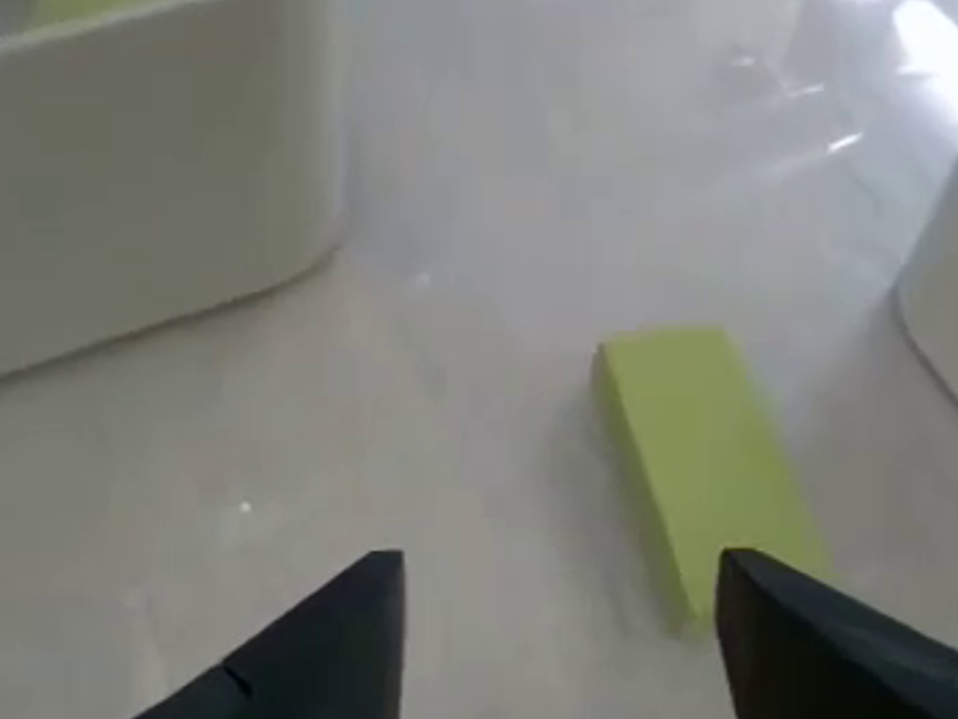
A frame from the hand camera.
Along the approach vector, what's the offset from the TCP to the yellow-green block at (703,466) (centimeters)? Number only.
7.1
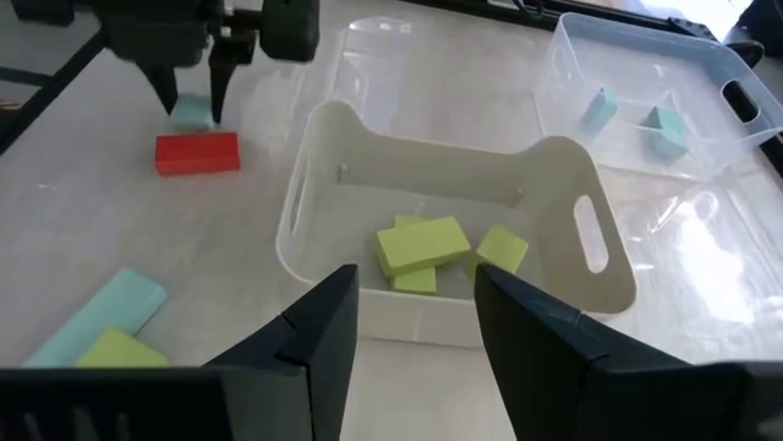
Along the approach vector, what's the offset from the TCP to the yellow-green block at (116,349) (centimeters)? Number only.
7.0
